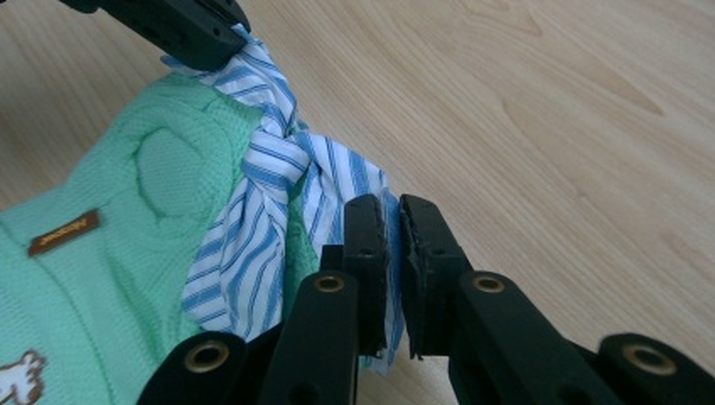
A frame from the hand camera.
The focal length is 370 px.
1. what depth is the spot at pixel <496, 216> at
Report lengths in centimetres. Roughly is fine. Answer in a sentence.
The range from the camera to the spot at pixel <496, 216> is 16cm.
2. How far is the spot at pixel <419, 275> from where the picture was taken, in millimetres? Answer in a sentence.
In this image, the depth of the spot at pixel <419, 275> is roughly 77mm.
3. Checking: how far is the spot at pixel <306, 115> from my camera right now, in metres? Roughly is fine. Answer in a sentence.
From where the picture was taken, the spot at pixel <306, 115> is about 0.19m away.
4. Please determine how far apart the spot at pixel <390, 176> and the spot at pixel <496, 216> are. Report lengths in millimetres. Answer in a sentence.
The spot at pixel <390, 176> and the spot at pixel <496, 216> are 50mm apart.
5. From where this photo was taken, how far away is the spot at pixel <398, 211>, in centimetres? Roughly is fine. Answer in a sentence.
Seen from the camera, the spot at pixel <398, 211> lies at a depth of 10cm.
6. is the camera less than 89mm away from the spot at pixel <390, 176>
no
